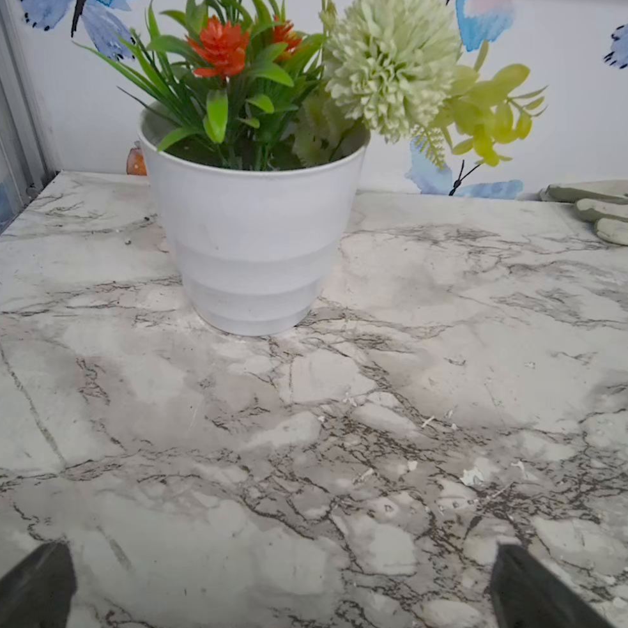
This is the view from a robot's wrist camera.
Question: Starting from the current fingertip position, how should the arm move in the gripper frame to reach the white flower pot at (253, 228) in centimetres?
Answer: The white flower pot is 1 cm left, 3 cm up and 15 cm forward.

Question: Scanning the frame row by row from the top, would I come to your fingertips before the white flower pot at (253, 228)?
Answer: No.

